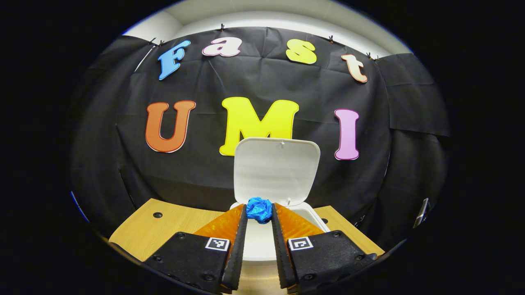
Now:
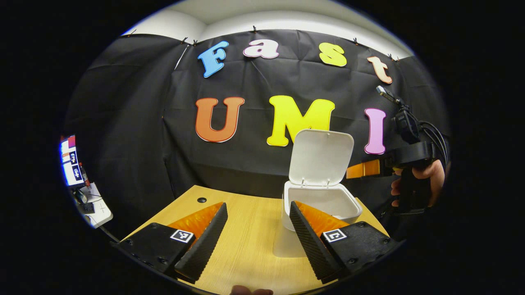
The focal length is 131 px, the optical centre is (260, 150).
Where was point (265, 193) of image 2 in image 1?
[223, 208]
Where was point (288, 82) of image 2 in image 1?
[246, 82]
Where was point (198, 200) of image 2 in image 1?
[154, 214]
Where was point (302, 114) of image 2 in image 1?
[260, 118]
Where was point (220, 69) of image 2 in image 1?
[176, 70]
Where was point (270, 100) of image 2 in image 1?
[223, 102]
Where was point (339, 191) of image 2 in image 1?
[303, 212]
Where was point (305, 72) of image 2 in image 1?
[266, 71]
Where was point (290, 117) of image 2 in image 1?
[245, 122]
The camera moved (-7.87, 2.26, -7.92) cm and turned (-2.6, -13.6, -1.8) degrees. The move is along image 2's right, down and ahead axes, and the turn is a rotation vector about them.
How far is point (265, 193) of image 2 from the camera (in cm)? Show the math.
Match in image 1: (223, 208)
Lens distortion: too large to triangulate
Estimated depth ~ 68.6 cm
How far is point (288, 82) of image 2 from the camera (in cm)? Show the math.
Match in image 1: (246, 82)
Lens distortion: too large to triangulate
Estimated depth ~ 58.9 cm
